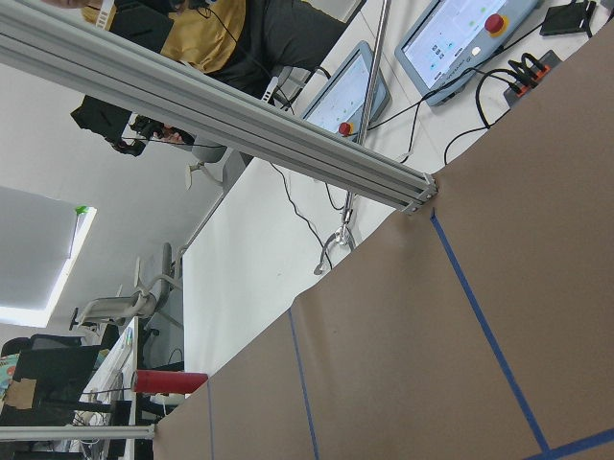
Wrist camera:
Prompt: Given the surface at column 473, row 146 and the surface at column 168, row 92, return the one closer to the camera. Format: JSON
Response: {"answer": "surface at column 168, row 92"}

Prompt: Quick sanity check: the surface at column 565, row 125 more than 0.29 m out from the camera? Format: JSON
Response: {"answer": true}

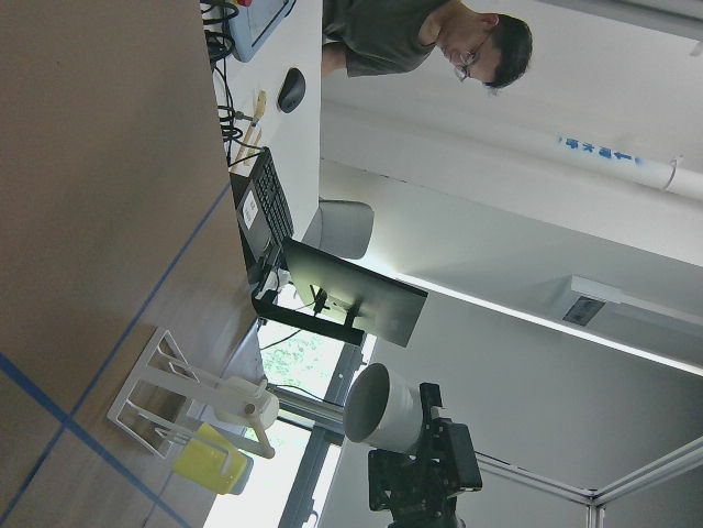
Prompt: Given the surface at column 135, row 195 and the surface at column 292, row 101, return the one closer to the camera. Format: JSON
Response: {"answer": "surface at column 135, row 195"}

Prompt: Quick sanity check: the surface at column 581, row 215 more than 1 m out from the camera? Format: JSON
Response: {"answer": true}

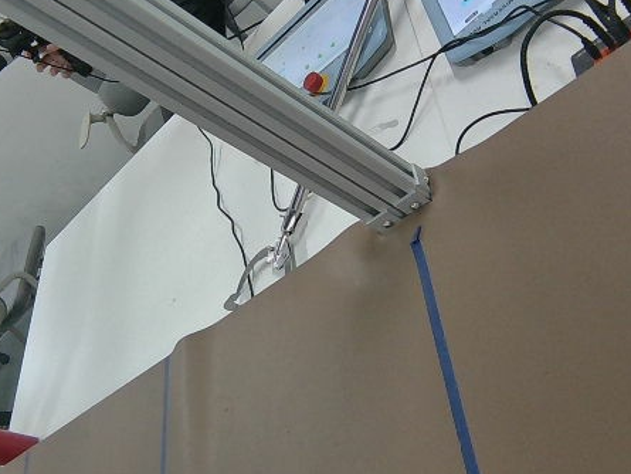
Prompt: Given the surface at column 192, row 175 and the surface at column 509, row 173, return the one closer to the camera. Format: JSON
Response: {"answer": "surface at column 509, row 173"}

Prompt: Quick sanity check: the surface at column 372, row 388 more than 1 m out from the camera? Format: JSON
Response: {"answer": false}

